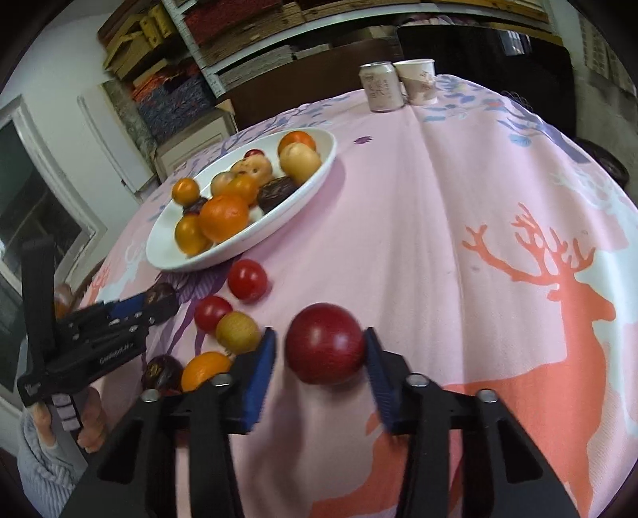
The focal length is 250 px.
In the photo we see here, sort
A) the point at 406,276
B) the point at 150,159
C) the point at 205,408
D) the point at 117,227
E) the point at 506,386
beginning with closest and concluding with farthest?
the point at 205,408
the point at 506,386
the point at 406,276
the point at 117,227
the point at 150,159

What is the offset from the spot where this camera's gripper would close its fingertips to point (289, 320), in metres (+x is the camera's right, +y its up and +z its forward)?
(-0.021, 0.005, 0.026)

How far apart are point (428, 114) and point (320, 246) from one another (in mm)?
288

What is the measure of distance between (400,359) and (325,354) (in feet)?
0.10

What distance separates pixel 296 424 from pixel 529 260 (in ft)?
0.54

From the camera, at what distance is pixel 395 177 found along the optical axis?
0.691 feet

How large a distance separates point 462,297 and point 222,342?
0.14m

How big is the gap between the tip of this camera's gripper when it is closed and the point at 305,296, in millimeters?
41

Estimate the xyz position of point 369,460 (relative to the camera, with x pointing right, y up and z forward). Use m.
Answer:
(0.022, -0.086, 0.086)

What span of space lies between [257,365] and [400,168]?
0.711 ft

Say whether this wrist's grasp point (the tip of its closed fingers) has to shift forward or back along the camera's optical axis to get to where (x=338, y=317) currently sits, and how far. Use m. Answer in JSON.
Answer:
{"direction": "back", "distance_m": 0.022}

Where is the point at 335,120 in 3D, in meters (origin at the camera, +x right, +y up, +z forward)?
(0.027, 0.269, 0.376)

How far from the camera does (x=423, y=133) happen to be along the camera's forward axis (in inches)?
9.90

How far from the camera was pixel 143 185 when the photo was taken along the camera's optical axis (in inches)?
46.35

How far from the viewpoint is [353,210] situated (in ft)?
0.66

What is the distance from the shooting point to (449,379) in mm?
96

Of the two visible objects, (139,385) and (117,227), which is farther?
(117,227)

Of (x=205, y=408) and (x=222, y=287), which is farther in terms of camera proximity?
(x=222, y=287)

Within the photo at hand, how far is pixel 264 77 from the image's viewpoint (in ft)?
2.87

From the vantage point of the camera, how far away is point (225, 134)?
41.61 inches

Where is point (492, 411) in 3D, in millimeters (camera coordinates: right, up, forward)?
(53, -43, 53)

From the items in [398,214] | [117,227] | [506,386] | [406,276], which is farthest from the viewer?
[117,227]

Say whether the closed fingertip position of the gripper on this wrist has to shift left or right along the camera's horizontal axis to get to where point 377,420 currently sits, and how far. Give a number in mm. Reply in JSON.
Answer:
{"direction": "right", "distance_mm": 25}

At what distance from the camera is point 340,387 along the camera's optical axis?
0.12 metres

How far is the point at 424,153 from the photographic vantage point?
0.22 meters

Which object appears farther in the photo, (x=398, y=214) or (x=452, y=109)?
(x=452, y=109)

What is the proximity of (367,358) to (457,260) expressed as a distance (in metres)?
0.08
